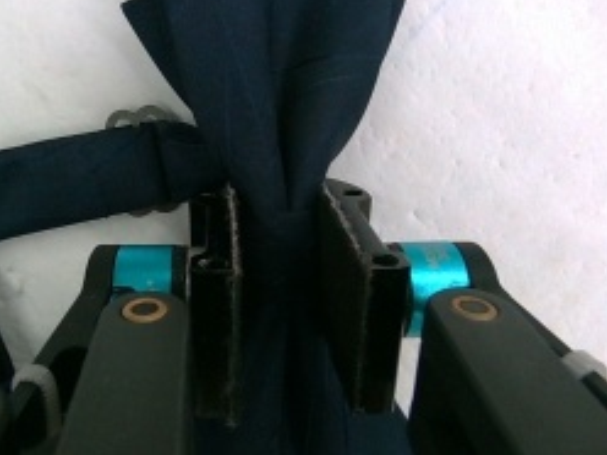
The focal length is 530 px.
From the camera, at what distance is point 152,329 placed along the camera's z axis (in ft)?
0.216

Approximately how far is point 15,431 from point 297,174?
56mm

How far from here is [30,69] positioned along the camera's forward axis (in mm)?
103

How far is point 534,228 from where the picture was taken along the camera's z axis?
0.116m

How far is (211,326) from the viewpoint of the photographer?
78mm

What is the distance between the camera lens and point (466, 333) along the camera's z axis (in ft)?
0.232

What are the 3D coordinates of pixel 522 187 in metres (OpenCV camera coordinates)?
(0.043, -0.008, 0.115)

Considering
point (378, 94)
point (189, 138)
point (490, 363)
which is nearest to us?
point (490, 363)

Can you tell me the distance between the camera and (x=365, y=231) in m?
0.084

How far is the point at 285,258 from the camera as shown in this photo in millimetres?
92

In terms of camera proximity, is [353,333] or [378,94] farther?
[378,94]

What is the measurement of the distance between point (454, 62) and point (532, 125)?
2.0cm

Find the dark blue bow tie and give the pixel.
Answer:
[270, 47]

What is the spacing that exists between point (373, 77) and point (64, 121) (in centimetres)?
6.4

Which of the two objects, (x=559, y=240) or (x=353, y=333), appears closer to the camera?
(x=353, y=333)

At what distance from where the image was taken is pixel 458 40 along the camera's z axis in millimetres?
112

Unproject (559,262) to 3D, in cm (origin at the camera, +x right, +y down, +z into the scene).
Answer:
(5.1, 0.7, 11.7)
